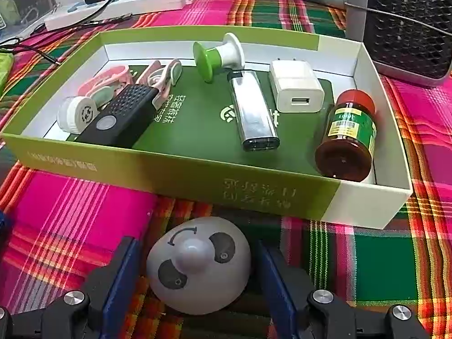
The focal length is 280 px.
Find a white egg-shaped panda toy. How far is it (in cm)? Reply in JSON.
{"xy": [199, 270], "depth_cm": 10.2}
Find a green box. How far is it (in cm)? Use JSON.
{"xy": [179, 182], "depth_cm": 13.5}
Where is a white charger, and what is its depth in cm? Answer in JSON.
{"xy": [297, 87], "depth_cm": 16.5}
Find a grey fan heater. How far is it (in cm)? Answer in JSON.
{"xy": [405, 10], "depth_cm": 14.5}
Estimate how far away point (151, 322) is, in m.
0.11
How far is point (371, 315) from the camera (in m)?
0.07
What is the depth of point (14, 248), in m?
0.14
